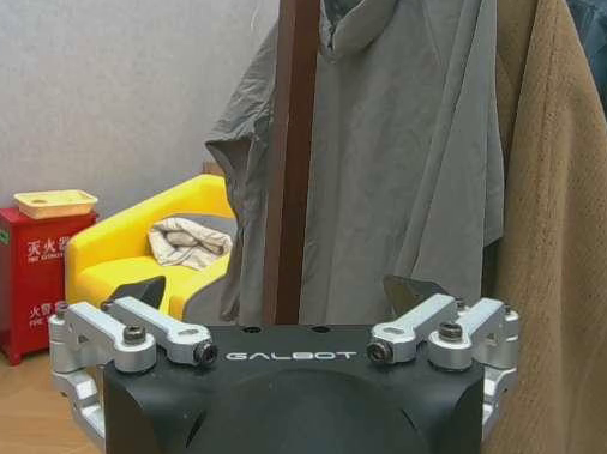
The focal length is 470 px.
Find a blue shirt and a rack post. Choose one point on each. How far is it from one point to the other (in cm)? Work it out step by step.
Blue shirt: pixel (602, 13), depth ≈ 53.1 cm
Rack post: pixel (295, 44), depth ≈ 54.3 cm
Gap in the image plane ≈ 35.0 cm
Depth gap = 54.3 − 53.1 = 1.2 cm
Total distance = √(gap in the image plane² + depth gap²) = √(35.0² + 1.2²) = 35.0 cm
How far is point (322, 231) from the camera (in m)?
0.603
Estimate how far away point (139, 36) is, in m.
2.297
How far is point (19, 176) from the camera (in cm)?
199.0
